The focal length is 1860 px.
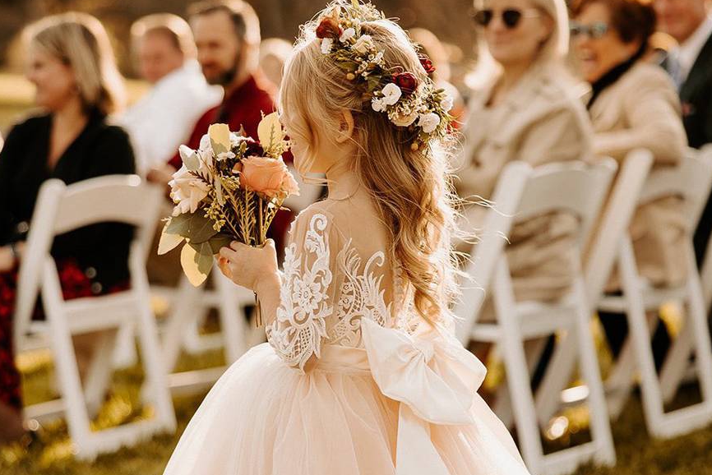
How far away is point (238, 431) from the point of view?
15.4 feet

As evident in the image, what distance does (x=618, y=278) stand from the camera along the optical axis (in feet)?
30.6

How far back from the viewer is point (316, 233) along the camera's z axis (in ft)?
15.1

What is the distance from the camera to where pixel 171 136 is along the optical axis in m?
13.1

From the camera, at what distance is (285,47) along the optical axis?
15493 mm

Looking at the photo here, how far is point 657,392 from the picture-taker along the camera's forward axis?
348 inches

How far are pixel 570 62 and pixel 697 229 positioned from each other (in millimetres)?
15358

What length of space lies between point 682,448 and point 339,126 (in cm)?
420

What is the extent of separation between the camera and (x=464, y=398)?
482 cm

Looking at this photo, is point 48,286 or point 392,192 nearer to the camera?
point 392,192

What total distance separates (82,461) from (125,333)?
357cm

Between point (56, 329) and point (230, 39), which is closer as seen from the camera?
point (56, 329)

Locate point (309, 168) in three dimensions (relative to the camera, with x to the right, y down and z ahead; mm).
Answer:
(-122, -182, 4874)

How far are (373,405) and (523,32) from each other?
13.0ft

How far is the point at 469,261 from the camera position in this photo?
27.6ft

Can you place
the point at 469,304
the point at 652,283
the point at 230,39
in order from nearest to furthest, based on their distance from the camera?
1. the point at 469,304
2. the point at 652,283
3. the point at 230,39

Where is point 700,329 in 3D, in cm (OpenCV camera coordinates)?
(176, 47, 950)

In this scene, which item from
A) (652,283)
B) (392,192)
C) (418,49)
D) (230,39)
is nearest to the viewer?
(392,192)

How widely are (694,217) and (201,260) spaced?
206 inches

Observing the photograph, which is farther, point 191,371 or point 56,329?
point 191,371

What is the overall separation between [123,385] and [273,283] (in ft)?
20.0

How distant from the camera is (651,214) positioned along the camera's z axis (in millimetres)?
9158

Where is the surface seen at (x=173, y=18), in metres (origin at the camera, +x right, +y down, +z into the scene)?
(-1.51, -1.81, 15.33)
